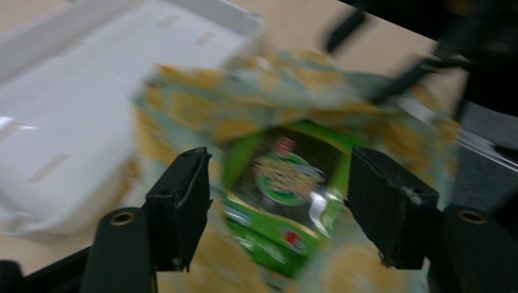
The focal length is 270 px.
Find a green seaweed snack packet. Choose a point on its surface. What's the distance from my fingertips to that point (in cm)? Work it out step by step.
Where the fingertips would meet: at (281, 164), depth ~ 11.4 cm
Green seaweed snack packet: at (286, 162), depth ~ 23.8 cm
Ahead = object depth - fingertip depth = 23.8 - 11.4 = 12.4 cm
Right of the fingertips ~ 1.5 cm
Down from the fingertips ~ 0.7 cm
Straight-line distance = sqrt(ahead**2 + right**2 + down**2) = sqrt(12.4**2 + 1.5**2 + 0.7**2) = 12.5 cm
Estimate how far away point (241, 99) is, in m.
0.199
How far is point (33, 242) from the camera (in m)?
0.204
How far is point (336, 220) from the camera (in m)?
0.213
